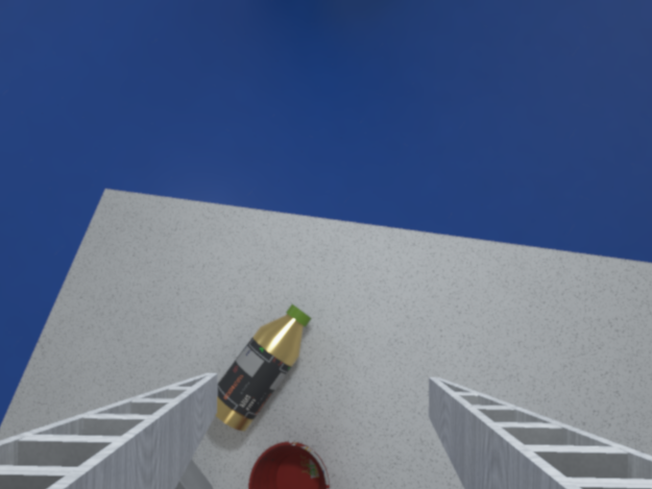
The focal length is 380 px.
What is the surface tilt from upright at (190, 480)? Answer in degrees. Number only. 0
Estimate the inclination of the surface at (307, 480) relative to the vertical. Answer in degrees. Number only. 90
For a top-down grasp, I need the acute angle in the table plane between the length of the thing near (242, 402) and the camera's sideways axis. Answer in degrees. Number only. 53
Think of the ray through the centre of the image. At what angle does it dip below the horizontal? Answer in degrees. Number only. 67
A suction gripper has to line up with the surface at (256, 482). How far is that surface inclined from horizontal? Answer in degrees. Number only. 76
